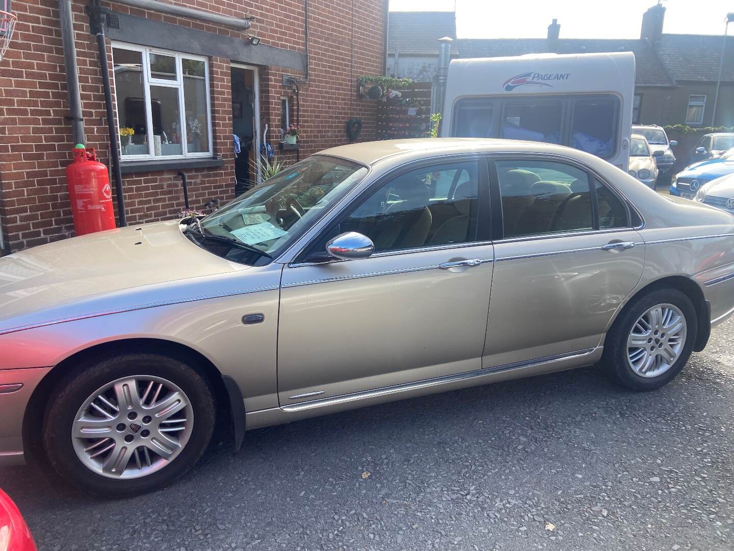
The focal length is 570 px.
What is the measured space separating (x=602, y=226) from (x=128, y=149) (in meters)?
5.72

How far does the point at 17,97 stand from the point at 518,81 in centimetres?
614

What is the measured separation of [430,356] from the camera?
10.6 ft

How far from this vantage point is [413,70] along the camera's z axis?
21266mm

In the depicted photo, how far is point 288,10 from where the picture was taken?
918 cm

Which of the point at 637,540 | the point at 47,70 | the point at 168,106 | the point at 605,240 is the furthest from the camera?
the point at 168,106

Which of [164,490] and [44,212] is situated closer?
[164,490]

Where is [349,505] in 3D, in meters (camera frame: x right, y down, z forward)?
(-0.08, 1.09, 2.72)

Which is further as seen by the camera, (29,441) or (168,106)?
(168,106)

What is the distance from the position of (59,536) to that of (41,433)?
1.52 feet

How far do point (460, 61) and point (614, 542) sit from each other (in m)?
7.36

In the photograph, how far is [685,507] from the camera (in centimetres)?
273

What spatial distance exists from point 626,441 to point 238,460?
220 cm

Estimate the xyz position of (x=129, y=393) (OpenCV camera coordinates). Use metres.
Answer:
(-1.10, 0.55, 2.65)

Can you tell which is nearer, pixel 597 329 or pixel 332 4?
pixel 597 329

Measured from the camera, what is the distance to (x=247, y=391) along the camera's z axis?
2.87 m

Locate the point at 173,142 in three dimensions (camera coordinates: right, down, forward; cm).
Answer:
(-260, -179, 770)

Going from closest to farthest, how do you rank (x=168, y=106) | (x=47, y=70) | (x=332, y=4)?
1. (x=47, y=70)
2. (x=168, y=106)
3. (x=332, y=4)

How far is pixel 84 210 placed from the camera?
5.81 m

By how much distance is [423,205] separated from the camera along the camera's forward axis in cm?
332

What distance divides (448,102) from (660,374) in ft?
18.2

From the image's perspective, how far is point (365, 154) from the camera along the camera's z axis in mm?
3521

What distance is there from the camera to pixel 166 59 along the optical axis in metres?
7.37
